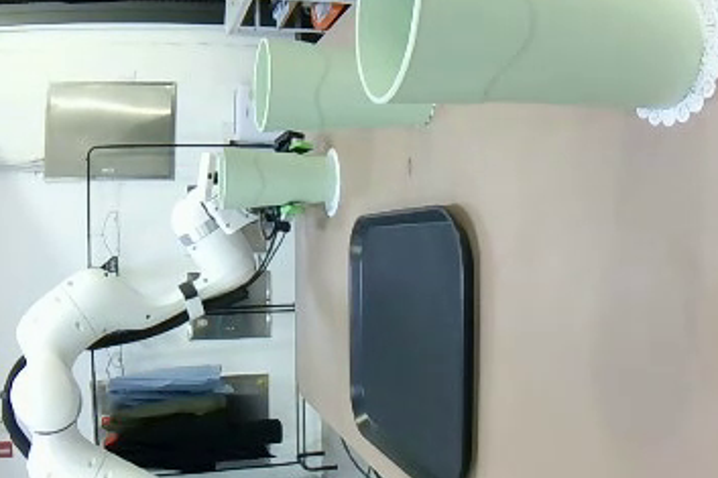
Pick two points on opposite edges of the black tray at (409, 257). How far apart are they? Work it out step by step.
Physical size ~ 26.2 cm
Edge pixels: (411, 210), (411, 476)
Size in pixels = 476 - 210 = 266 px
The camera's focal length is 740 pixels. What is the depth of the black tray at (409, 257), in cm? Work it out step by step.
Depth = focal length * physical size / size in pixels = 740 * 26.2 / 266 = 72.9 cm
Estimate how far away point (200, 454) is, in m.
4.37
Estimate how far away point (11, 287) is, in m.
4.13
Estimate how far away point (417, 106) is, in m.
0.66
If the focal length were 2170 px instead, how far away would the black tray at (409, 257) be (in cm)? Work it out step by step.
Depth = focal length * physical size / size in pixels = 2170 * 26.2 / 266 = 213.7 cm
